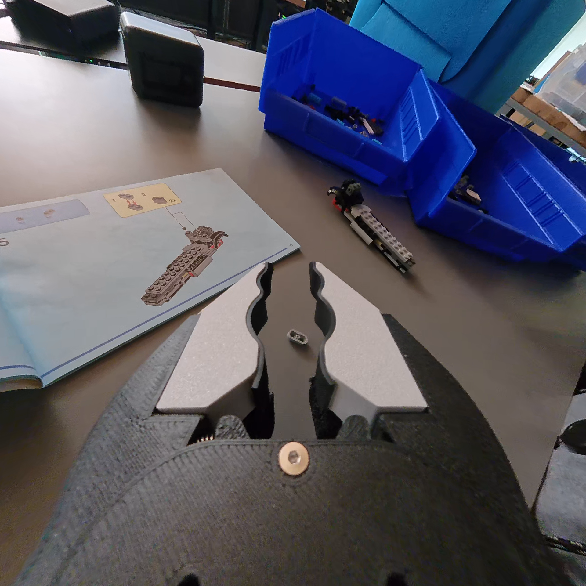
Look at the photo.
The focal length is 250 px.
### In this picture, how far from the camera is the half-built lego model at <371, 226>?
about 277 millimeters

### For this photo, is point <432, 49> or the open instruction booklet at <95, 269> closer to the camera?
the open instruction booklet at <95, 269>

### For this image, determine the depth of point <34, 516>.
about 101 millimeters

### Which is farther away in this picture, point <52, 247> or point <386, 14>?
point <386, 14>

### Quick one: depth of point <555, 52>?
about 3016 millimeters

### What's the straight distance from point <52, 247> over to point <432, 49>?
about 629 millimeters

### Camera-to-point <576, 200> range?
about 333 millimeters

